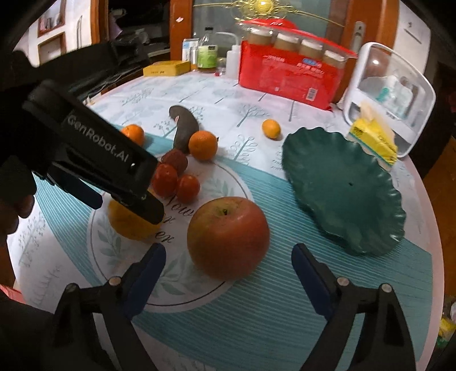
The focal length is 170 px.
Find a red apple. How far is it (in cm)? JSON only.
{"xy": [228, 237], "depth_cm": 11.4}
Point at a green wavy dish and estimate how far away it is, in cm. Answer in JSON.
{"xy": [345, 188], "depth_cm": 21.8}
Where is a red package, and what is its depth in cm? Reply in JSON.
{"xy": [288, 74], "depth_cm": 36.1}
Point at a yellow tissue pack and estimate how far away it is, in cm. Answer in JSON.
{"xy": [373, 140], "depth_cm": 27.0}
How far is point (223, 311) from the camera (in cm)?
12.8
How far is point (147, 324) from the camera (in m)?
0.112
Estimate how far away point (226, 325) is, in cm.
12.0
